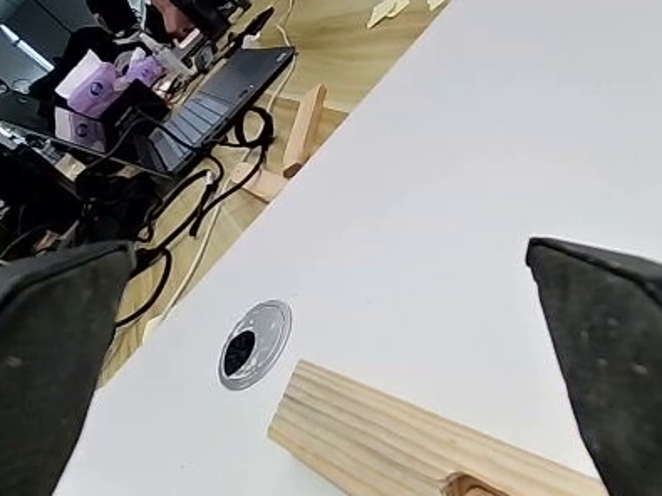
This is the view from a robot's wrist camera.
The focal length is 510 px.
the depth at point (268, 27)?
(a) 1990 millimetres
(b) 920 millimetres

b

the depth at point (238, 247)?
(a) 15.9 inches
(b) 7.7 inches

a

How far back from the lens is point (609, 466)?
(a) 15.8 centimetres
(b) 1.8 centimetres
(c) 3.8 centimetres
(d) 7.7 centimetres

d

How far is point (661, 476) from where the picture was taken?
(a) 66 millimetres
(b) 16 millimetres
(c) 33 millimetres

a

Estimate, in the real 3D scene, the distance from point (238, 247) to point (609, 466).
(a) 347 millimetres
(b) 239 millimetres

a

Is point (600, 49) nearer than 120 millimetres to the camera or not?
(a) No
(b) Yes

a

